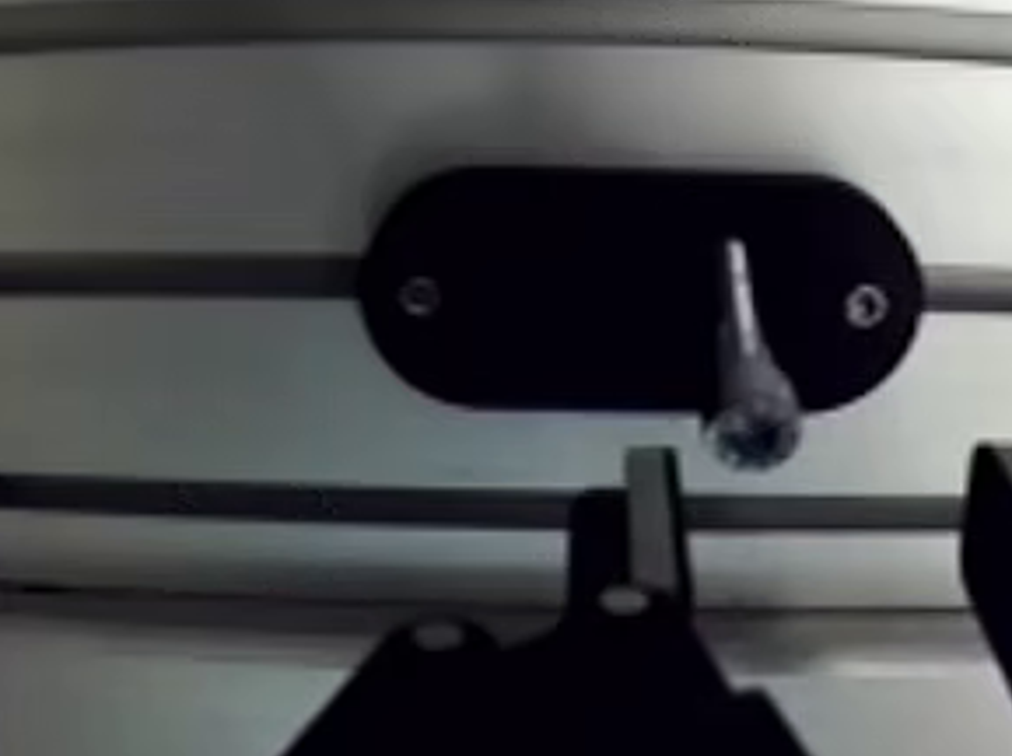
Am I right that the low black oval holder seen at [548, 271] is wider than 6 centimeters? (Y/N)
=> N.
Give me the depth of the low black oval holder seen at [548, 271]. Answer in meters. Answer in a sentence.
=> The camera is separated from the low black oval holder seen at [548, 271] by 0.24 meters.
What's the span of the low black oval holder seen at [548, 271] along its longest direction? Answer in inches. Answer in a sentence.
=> Measured along its longest side, the low black oval holder seen at [548, 271] is about 4 inches.
